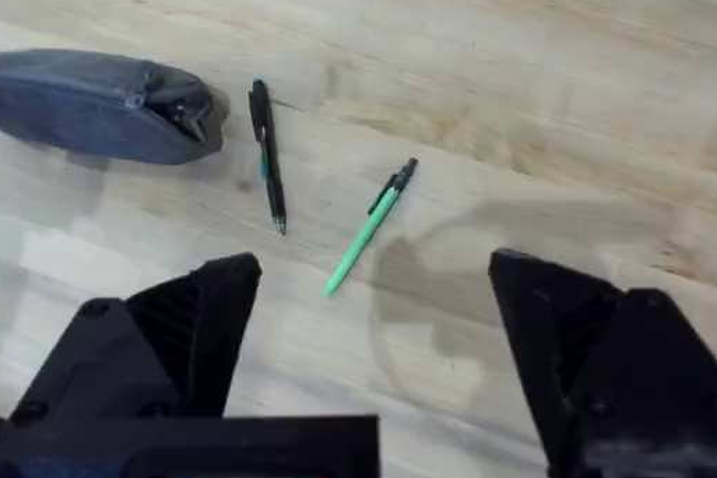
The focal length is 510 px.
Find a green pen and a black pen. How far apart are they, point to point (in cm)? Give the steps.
Green pen: pixel (397, 182), depth ≈ 45.2 cm
Black pen: pixel (260, 105), depth ≈ 46.7 cm
Gap across the image ≈ 14.3 cm
Depth gap = 46.7 − 45.2 = 1.5 cm
Distance = √(gap across the image² + depth gap²) = √(14.3² + 1.5²) = 14.4 cm
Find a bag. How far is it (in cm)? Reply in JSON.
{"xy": [99, 104], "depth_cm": 41.3}
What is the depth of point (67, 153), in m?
0.502
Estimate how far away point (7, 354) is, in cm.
50.9
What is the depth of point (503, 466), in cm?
44.5
